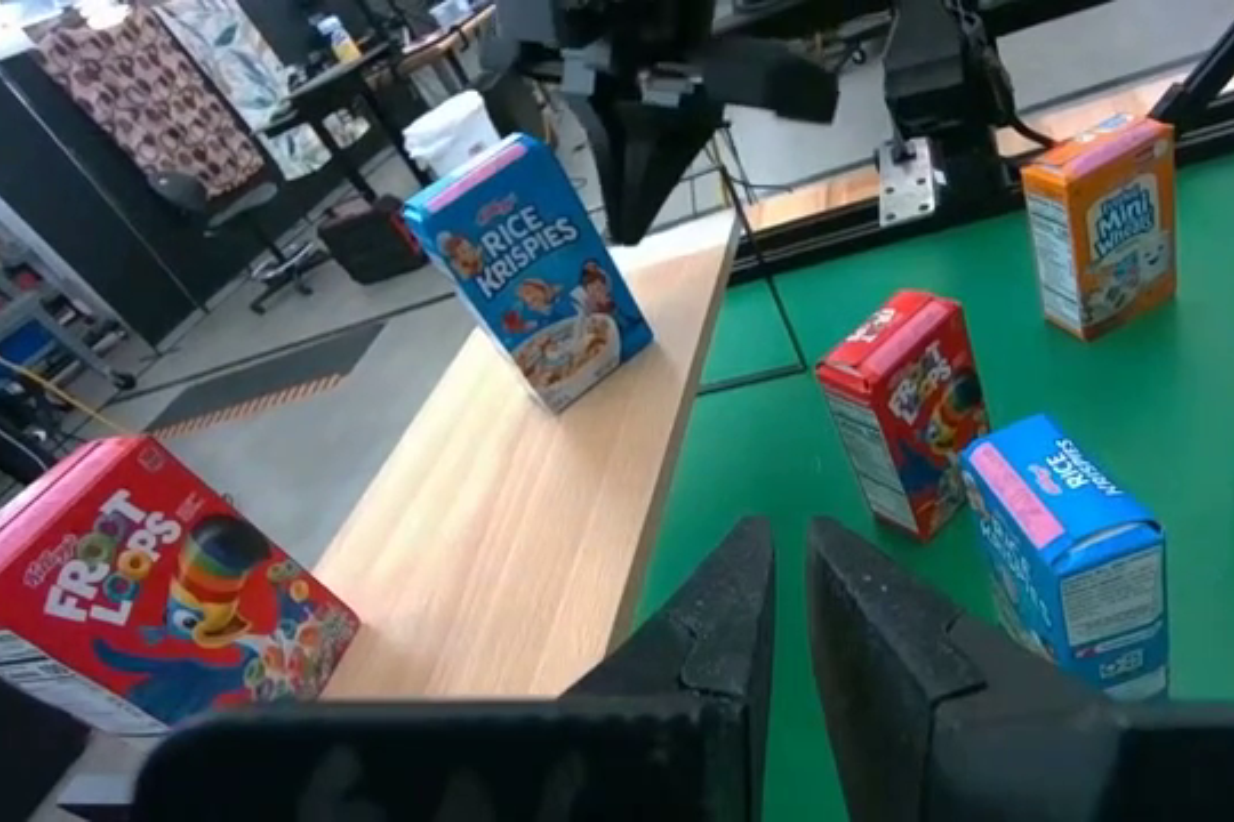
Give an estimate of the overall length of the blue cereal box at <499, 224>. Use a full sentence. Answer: The object referred to as the blue cereal box at <499, 224> is roughly 12.7 cm long.
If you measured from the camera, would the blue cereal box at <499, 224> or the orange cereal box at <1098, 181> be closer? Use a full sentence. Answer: Comparing the blue cereal box at <499, 224> with the orange cereal box at <1098, 181>, the nearer to the camera is the blue cereal box.
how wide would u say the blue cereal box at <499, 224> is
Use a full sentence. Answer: The real-world width of the blue cereal box at <499, 224> is close to 7.0 cm.
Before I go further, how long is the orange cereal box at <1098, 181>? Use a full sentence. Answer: The longest measurement of the orange cereal box at <1098, 181> is around 12.6 cm.
